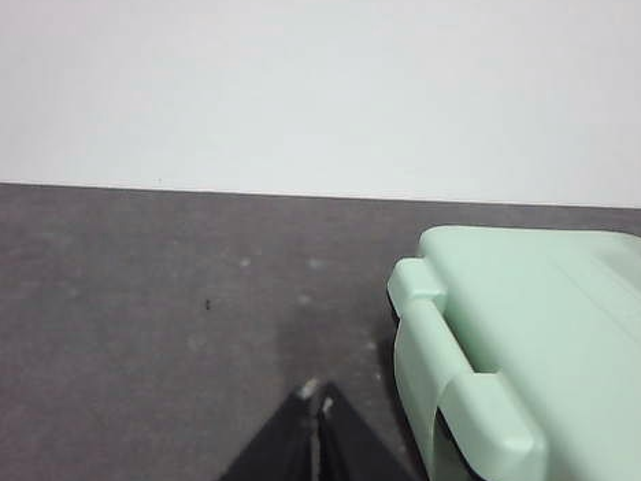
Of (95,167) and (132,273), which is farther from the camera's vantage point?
(95,167)

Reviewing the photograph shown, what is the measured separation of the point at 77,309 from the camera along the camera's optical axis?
449mm

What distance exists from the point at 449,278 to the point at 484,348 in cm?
6.8

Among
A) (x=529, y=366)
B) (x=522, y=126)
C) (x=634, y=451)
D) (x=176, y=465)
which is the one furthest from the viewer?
(x=522, y=126)

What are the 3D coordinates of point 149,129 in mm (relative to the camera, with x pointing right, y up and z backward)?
(-190, 123, -694)

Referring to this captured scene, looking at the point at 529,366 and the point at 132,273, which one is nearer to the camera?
the point at 529,366

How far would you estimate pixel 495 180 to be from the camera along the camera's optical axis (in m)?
0.77

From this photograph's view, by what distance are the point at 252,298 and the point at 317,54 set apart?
322mm

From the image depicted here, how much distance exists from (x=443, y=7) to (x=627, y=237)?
36.4cm

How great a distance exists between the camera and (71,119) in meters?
0.68

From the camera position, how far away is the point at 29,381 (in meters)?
0.37

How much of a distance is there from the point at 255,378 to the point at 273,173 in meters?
0.38

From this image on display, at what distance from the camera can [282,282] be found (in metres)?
0.52

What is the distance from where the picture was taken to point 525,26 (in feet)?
2.30

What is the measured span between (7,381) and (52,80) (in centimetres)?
40.2

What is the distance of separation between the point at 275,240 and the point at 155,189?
198mm

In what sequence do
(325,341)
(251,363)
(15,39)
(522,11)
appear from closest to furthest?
(251,363), (325,341), (15,39), (522,11)

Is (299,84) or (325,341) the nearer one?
(325,341)

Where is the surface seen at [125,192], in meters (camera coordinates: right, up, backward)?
(-0.219, 0.054, -0.700)

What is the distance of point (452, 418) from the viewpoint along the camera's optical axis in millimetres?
268

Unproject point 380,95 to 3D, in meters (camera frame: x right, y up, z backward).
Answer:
(0.068, 0.165, -0.712)

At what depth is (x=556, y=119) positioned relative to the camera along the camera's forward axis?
74.8cm

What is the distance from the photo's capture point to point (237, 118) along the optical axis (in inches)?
27.62
